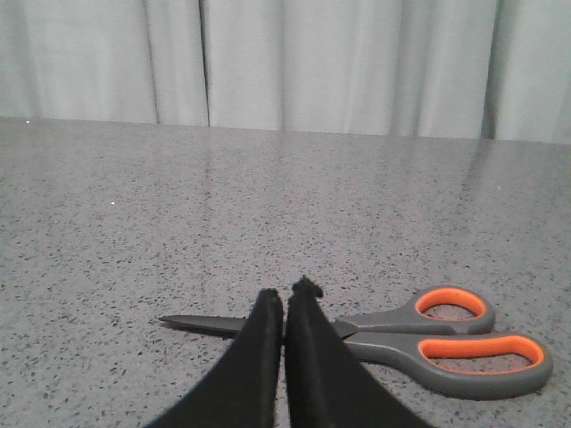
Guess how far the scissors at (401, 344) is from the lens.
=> Looks like 224 mm.
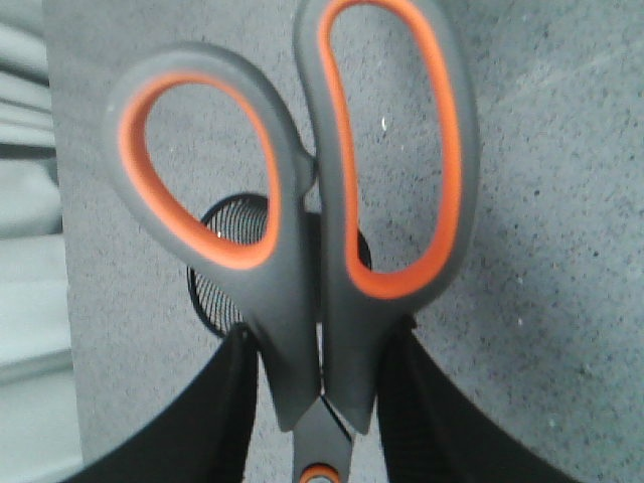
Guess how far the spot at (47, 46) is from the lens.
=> Looks like 618 mm.
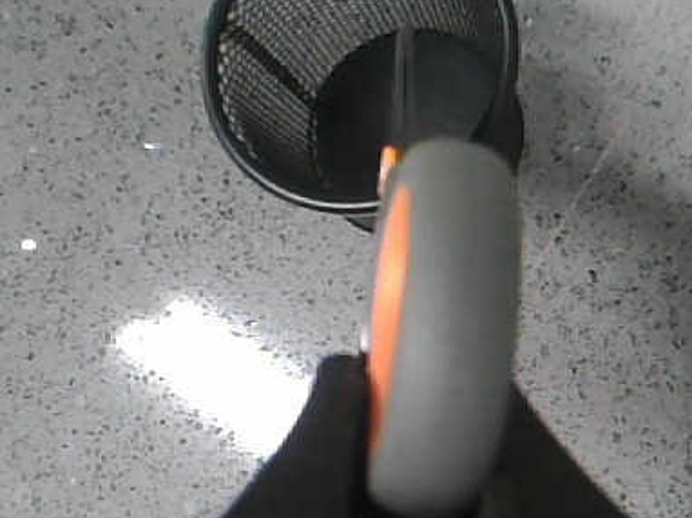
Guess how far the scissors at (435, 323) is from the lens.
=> Looks like 73 mm.
